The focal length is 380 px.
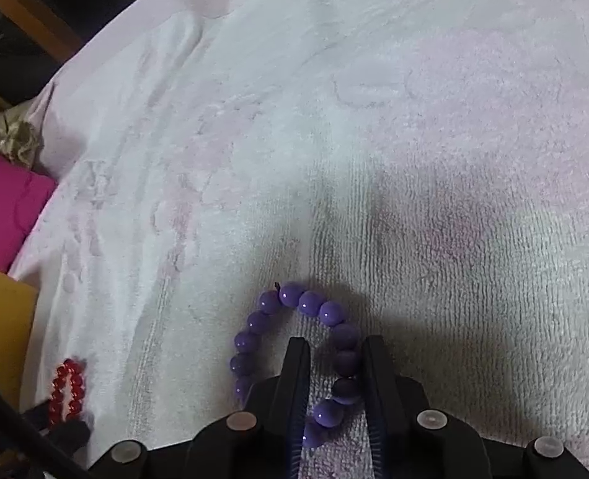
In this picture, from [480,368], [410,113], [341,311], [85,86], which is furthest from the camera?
[85,86]

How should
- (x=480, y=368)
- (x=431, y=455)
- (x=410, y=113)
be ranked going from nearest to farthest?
(x=431, y=455) → (x=480, y=368) → (x=410, y=113)

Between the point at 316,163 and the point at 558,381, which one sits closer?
the point at 558,381

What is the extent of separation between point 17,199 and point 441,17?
0.599 metres

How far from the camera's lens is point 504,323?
0.098 meters

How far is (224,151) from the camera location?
21.3 centimetres

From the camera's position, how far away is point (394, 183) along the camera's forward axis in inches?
5.59

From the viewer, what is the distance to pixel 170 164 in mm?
250

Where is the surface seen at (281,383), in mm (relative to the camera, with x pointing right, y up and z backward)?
(-4, -38, -95)

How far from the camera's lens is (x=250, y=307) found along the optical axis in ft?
0.513

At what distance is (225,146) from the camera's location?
0.706ft

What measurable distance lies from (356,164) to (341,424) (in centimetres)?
10.1

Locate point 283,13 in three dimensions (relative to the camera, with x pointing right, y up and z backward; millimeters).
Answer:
(-14, 200, -296)

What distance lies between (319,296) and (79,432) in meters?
0.175

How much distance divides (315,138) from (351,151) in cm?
2.4

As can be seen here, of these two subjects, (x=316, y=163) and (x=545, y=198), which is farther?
(x=316, y=163)

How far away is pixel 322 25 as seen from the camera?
0.235m

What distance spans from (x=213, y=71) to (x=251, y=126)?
0.443 ft

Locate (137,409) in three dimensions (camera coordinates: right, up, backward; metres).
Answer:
(-0.082, -0.085, -0.170)

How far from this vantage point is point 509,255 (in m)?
0.106

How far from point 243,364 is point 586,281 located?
122 mm

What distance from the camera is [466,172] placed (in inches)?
4.98

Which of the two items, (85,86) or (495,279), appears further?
(85,86)
